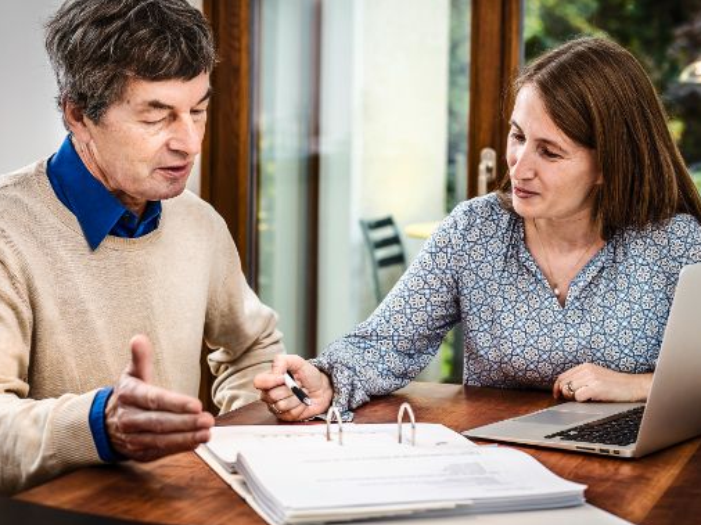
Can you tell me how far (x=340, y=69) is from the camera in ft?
12.6

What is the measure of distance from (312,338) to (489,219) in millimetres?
1838

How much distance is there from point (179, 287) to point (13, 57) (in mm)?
1263

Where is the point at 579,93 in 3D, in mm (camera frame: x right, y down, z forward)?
(397, -293, 2088)

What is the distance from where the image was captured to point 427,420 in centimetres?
178

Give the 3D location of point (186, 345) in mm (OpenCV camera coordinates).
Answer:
(-268, 136, 1993)

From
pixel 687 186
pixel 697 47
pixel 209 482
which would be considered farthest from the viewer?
pixel 697 47

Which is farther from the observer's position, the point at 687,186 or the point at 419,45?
the point at 419,45

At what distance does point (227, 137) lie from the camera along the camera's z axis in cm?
389

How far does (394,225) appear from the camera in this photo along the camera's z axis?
383 centimetres

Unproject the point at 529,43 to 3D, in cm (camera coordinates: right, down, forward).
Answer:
(54, -65, 360)

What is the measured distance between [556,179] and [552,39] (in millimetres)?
1927

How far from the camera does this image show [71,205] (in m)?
1.84

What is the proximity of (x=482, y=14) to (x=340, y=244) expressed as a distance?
89cm

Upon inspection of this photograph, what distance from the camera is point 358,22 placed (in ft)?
12.4

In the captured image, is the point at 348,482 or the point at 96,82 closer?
the point at 348,482

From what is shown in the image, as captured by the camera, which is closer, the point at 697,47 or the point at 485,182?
the point at 485,182

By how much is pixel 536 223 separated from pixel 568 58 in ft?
0.99

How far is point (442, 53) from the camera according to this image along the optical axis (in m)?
3.66

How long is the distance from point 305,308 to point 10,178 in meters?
2.21

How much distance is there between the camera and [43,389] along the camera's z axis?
182 centimetres

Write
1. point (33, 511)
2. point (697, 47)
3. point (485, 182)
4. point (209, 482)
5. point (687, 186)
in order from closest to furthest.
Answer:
point (33, 511) → point (209, 482) → point (687, 186) → point (485, 182) → point (697, 47)

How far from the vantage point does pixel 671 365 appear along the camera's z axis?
148 cm
